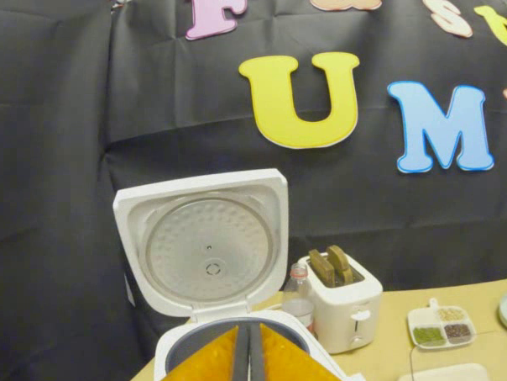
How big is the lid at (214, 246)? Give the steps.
Physical size ≈ 26.1 cm
Opposite edges: (127, 259), (287, 236)
Size in the image = √((287 - 127)² + (259 - 236)²) = 162 px
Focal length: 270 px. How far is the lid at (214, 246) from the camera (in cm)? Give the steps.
Depth = focal length × physical size / size in the image = 270 × 26.1 / 162 = 43.5 cm
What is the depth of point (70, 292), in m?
0.686
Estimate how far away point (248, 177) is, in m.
0.383
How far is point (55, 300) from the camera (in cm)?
62.7
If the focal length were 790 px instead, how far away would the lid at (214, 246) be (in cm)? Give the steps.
Depth = focal length × physical size / size in the image = 790 × 26.1 / 162 = 127.3 cm
